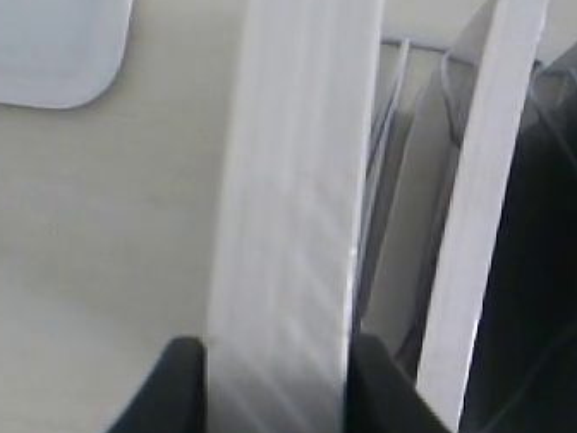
> What's the depth of the point at (467, 341) in this frame? Measure in millimeters.
195 millimetres.
> What's the depth to the pale cover at (304, 107)? Measure in millimeters.
99 millimetres.
> How far does the point at (342, 90) lie from the point of view of this shot? Measure in millimeters.
99 millimetres.
